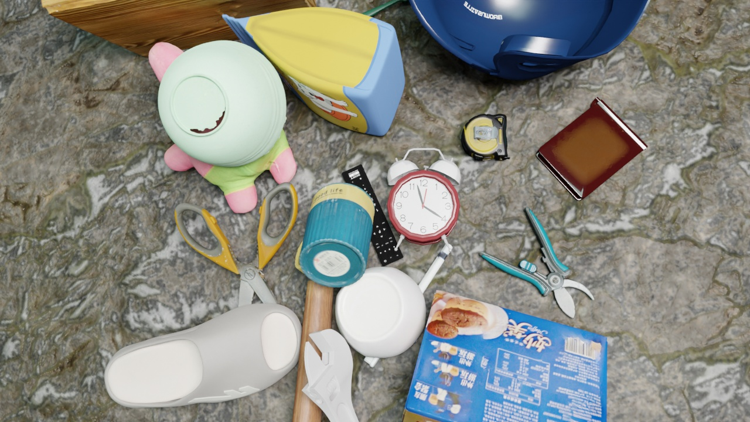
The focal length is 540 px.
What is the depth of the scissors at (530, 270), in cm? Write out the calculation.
Opposite edges: (480, 253), (593, 298)
Real size across the line of sight: about 15.5 cm
Size in pixels = sqrt((593 - 480)^2 + (298 - 253)^2) = 122 px
Depth = focal length * real size / size in pixels = 540 * 15.5 / 122 = 68.6 cm
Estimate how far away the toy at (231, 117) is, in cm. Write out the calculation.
Opposite edges: (234, 40), (234, 212)
Real size across the line of sight: about 22.4 cm
Size in pixels = 212 - 40 = 172 px
Depth = focal length * real size / size in pixels = 540 * 22.4 / 172 = 70.3 cm
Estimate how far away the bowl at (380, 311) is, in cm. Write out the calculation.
Opposite edges: (382, 266), (382, 357)
Real size across the line of sight: about 11.2 cm
Size in pixels = 357 - 266 = 91 px
Depth = focal length * real size / size in pixels = 540 * 11.2 / 91 = 66.5 cm
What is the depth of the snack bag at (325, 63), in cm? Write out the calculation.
Opposite edges: (223, 18), (404, 83)
Real size across the line of sight: about 24.6 cm
Size in pixels = sqrt((404 - 223)^2 + (83 - 18)^2) = 192 px
Depth = focal length * real size / size in pixels = 540 * 24.6 / 192 = 69.2 cm
